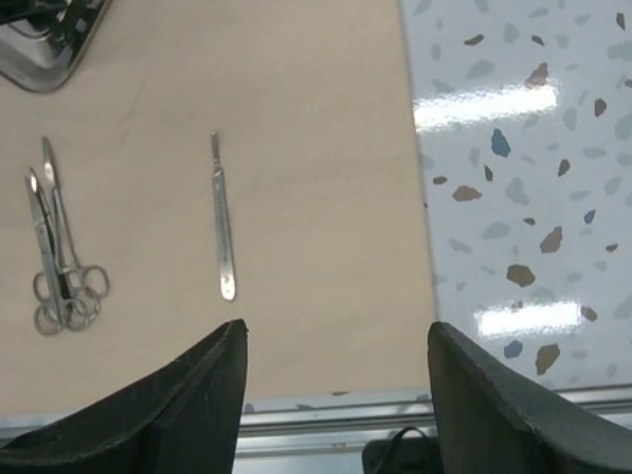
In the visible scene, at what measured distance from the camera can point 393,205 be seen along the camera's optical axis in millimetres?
433

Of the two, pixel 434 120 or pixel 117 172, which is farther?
pixel 117 172

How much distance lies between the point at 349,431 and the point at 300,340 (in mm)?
84

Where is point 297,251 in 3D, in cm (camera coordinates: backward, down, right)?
(-45.0, 1.2, -1.4)

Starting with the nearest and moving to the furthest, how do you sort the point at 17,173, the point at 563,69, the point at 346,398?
the point at 563,69 < the point at 346,398 < the point at 17,173

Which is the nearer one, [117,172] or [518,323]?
[518,323]

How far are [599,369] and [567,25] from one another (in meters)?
0.253

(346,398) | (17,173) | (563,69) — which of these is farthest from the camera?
(17,173)

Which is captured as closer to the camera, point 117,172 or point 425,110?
point 425,110

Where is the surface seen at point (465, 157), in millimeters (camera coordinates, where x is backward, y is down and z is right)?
(-422, -59, 112)

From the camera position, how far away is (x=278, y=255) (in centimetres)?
45.3

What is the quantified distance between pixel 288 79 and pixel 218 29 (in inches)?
2.73

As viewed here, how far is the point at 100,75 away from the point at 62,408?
0.945 feet

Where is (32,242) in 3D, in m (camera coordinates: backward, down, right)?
(-0.496, 0.005, -0.244)

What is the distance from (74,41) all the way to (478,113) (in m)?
0.327

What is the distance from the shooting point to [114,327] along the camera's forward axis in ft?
1.594

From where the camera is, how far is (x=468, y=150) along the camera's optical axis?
1.382 ft

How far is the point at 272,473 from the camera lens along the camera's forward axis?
467 mm

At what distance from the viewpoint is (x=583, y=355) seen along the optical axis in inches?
16.24

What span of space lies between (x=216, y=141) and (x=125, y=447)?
405 mm

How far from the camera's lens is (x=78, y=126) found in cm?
48.1

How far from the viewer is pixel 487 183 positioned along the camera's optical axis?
420 mm

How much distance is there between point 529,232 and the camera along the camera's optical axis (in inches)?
16.37
